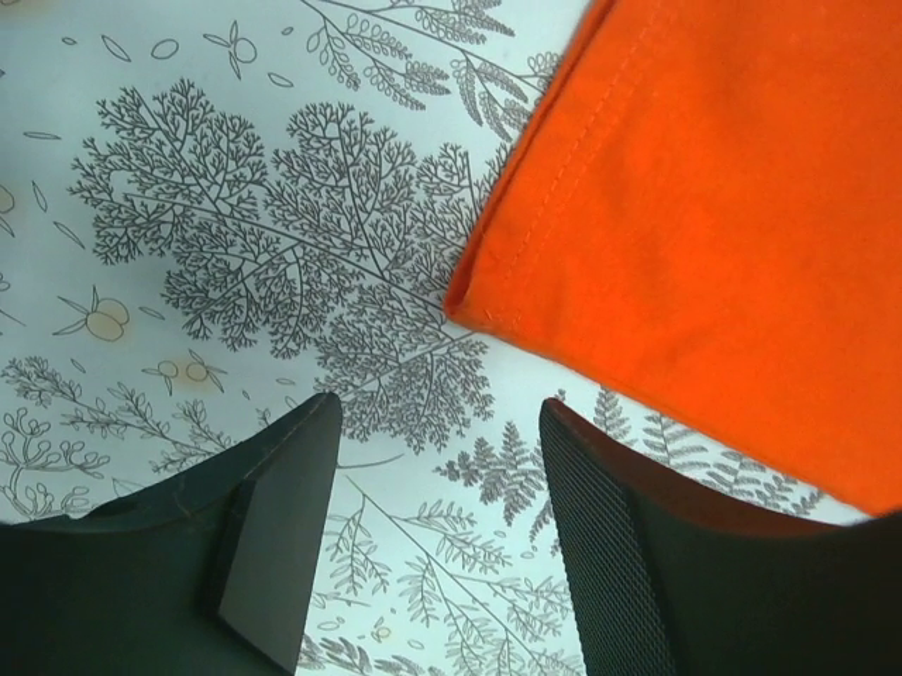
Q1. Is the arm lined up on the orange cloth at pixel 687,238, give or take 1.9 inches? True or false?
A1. false

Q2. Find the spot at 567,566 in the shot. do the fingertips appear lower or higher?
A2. higher

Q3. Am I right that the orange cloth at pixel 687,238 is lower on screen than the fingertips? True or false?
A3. false

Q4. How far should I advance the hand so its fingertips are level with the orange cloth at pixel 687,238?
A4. 49 millimeters

